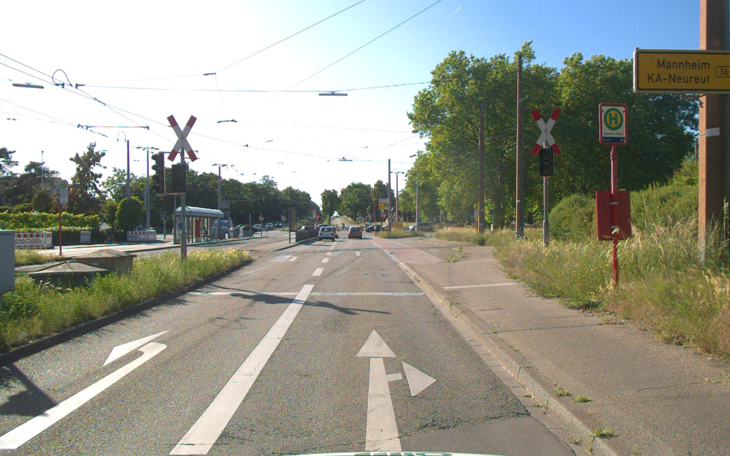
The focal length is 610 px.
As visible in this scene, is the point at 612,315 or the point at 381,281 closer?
the point at 612,315

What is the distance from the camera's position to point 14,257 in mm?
10187

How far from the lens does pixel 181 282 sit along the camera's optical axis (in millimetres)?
14321

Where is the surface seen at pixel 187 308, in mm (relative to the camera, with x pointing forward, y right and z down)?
(11161, -3338, 1466)

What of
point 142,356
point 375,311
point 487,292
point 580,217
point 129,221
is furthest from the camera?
point 129,221

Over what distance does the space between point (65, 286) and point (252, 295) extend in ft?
13.7

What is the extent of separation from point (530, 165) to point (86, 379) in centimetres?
5188

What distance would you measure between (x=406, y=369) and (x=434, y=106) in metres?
51.4

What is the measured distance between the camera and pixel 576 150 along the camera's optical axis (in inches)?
2172

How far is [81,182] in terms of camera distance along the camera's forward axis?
66.1m

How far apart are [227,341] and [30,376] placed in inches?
93.8

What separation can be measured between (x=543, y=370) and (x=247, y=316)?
5665 mm

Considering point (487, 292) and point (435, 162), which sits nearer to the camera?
point (487, 292)

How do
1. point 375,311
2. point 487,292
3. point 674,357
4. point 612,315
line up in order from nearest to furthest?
point 674,357
point 612,315
point 375,311
point 487,292

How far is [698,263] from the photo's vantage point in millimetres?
7889

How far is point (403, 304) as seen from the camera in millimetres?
11711

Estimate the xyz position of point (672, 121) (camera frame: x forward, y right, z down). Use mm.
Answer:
(66735, 32762, -10675)

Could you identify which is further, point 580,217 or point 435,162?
point 435,162

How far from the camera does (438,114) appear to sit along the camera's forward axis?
57.6 m

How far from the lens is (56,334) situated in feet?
25.8

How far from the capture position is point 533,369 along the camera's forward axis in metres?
6.00

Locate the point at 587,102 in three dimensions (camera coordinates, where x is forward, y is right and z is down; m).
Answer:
(60.62, 21.40, -11.49)

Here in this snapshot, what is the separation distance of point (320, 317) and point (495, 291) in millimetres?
3943
